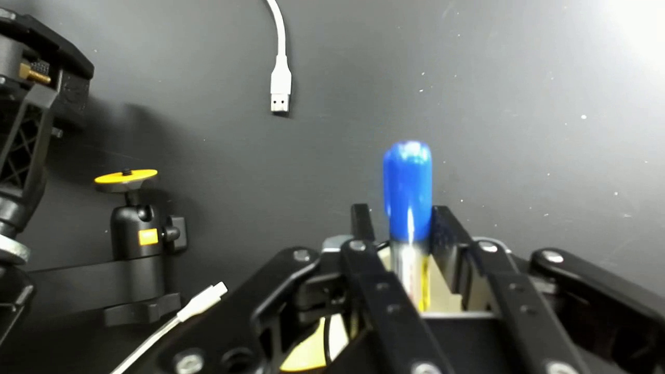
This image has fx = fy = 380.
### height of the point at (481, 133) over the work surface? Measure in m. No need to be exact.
0.00

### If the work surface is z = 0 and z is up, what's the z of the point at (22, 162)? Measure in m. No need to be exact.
0.10

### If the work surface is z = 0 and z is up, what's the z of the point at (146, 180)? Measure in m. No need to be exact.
0.04

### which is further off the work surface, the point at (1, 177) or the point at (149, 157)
point at (1, 177)

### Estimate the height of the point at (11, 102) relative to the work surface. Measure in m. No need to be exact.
0.09

